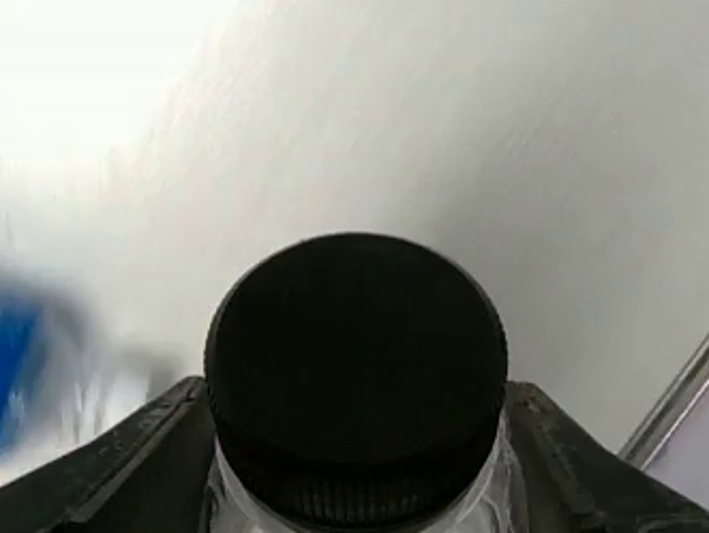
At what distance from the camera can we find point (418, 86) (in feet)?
1.144

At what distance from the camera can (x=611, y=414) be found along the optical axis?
382 mm

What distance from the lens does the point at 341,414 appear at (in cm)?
10.0

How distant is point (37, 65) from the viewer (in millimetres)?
336

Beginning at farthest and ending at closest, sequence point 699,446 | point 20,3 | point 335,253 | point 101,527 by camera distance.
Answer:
point 699,446 → point 20,3 → point 335,253 → point 101,527

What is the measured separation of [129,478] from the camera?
3.94 inches

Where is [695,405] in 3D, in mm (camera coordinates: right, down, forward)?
(159, 65, 382)

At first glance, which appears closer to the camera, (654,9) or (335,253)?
(335,253)

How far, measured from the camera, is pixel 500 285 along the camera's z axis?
0.367 meters

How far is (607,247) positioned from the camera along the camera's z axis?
36.7cm

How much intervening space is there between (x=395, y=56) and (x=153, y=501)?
0.876 feet

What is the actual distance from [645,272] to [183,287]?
20.3cm

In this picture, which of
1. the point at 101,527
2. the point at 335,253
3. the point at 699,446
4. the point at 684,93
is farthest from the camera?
the point at 699,446

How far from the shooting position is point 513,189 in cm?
36.0

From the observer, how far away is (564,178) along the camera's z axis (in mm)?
360

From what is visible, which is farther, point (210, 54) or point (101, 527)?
point (210, 54)

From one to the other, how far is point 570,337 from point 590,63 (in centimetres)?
11.9

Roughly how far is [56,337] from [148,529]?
262 millimetres

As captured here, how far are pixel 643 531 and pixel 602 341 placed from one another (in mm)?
309

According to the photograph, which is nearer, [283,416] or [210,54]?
[283,416]

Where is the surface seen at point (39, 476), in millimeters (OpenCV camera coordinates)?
(-37, 25, 99)

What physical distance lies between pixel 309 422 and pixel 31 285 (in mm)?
281

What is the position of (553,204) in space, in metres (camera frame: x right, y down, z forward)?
(0.086, -0.027, 0.362)
